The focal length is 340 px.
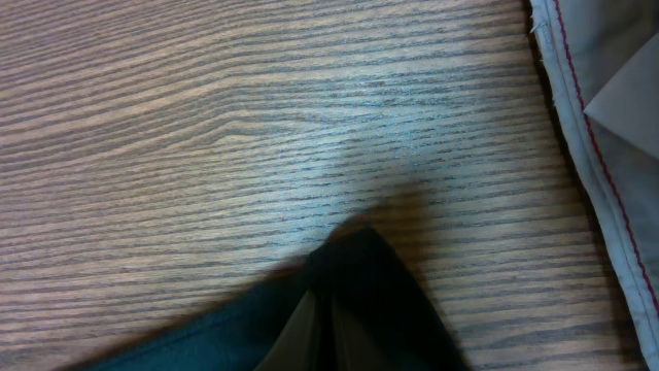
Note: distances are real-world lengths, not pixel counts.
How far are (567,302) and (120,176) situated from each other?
0.600ft

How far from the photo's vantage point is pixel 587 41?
0.103 metres

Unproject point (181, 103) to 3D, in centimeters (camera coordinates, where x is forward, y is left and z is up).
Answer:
(14.0, 6.1, 3.4)

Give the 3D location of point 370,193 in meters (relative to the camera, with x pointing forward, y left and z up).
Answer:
(0.128, -0.017, -0.004)

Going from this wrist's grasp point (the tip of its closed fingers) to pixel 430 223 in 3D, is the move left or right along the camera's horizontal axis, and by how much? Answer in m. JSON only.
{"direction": "right", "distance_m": 0.039}

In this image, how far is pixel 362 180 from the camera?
129 millimetres

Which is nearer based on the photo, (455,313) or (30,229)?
(455,313)

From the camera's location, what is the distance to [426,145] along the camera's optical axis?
0.125 meters

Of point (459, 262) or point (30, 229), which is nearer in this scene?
point (459, 262)

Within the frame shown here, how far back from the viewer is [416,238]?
0.125 metres

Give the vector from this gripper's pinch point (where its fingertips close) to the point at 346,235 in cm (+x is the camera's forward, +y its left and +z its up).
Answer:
(3.5, -0.8, 1.5)

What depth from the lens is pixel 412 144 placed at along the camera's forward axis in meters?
0.126

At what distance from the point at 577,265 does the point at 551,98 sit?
0.060 metres

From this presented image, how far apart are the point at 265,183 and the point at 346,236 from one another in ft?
0.126

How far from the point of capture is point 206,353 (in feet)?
0.452

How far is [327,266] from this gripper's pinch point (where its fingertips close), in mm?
34

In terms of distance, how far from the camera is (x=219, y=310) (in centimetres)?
13.7

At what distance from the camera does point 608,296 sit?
11.5 centimetres

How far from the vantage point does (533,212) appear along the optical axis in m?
0.119

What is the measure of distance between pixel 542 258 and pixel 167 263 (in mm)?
147

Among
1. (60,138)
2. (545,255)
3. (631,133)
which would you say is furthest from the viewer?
(60,138)

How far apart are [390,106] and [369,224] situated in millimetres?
45

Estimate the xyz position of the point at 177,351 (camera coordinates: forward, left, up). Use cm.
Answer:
(14.0, 6.3, -7.1)

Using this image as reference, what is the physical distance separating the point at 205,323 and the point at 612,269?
0.154 meters

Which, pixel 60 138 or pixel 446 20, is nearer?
pixel 446 20

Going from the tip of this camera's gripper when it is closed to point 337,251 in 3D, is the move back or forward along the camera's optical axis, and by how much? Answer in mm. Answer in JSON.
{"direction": "forward", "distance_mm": 34}

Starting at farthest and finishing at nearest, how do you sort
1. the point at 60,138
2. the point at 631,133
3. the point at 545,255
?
1. the point at 60,138
2. the point at 545,255
3. the point at 631,133
